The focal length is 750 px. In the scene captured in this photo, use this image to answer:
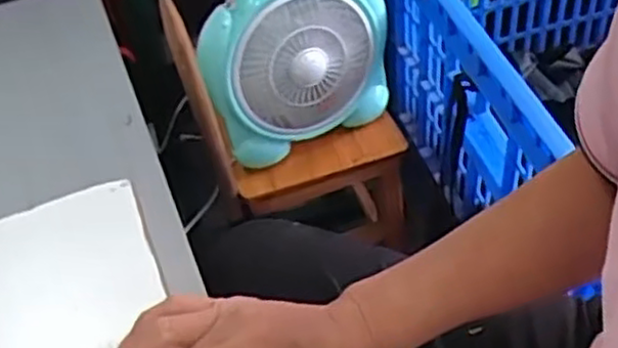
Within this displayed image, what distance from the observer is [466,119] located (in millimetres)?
943

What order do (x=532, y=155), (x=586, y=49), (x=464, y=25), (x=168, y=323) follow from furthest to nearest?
(x=586, y=49) → (x=464, y=25) → (x=532, y=155) → (x=168, y=323)

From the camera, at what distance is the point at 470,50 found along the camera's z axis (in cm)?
91.2

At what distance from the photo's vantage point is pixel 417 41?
108.6 cm

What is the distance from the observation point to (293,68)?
877 millimetres

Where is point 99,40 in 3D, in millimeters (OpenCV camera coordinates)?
(-192, -123, 697)

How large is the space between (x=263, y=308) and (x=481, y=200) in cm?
64.2

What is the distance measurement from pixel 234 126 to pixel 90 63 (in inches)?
9.40

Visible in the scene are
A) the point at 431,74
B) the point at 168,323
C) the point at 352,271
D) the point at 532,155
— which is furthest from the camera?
the point at 431,74

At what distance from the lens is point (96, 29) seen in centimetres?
70.1

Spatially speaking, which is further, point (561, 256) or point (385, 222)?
point (385, 222)

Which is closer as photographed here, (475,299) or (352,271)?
(475,299)

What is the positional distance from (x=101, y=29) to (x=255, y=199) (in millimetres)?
308

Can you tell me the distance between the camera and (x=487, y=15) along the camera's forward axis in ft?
3.90

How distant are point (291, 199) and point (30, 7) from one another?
401mm

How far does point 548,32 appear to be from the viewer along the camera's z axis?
4.054 ft

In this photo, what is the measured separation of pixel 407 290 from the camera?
0.44m

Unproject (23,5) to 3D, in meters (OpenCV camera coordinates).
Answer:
(-0.253, -0.149, 0.675)

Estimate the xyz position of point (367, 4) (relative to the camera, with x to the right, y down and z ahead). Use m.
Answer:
(0.070, -0.202, 0.893)

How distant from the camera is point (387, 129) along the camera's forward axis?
98.6cm

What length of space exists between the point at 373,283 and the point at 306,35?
0.46 metres

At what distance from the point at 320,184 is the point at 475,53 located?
251 millimetres

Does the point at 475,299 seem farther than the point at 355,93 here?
No
